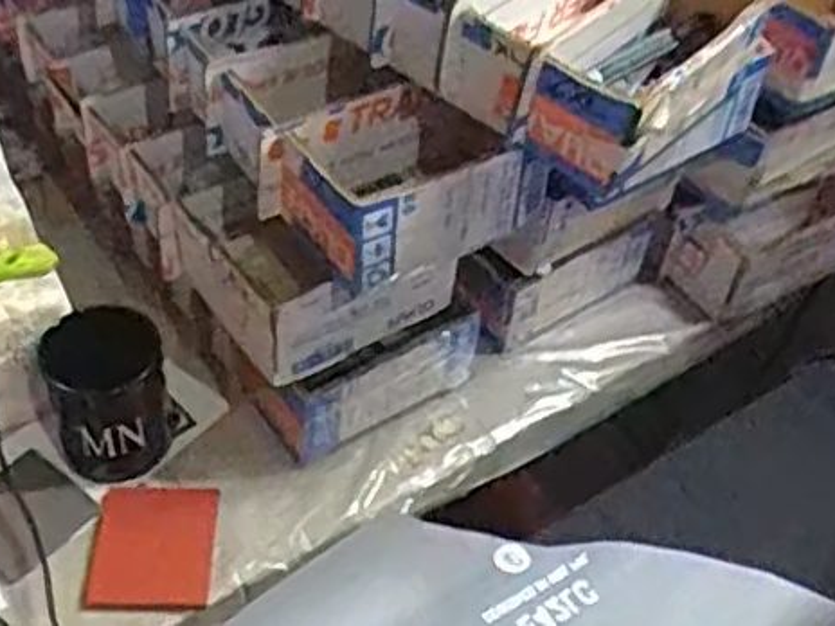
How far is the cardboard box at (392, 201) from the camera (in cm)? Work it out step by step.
Edge pixels: (287, 221), (505, 142)
Physical span ~ 14.9 cm
Apparent span = sqrt((505 - 287)**2 + (221 - 142)**2) = 232 px
Focal length ~ 1080 px
Depth = focal length * physical span / apparent span = 1080 * 14.9 / 232 = 69.4 cm
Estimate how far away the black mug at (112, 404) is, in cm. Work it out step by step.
Edge pixels: (103, 304), (103, 483)
Physical span ~ 12.3 cm
Apparent span = 483 - 304 = 179 px
Depth = focal length * physical span / apparent span = 1080 * 12.3 / 179 = 74.2 cm
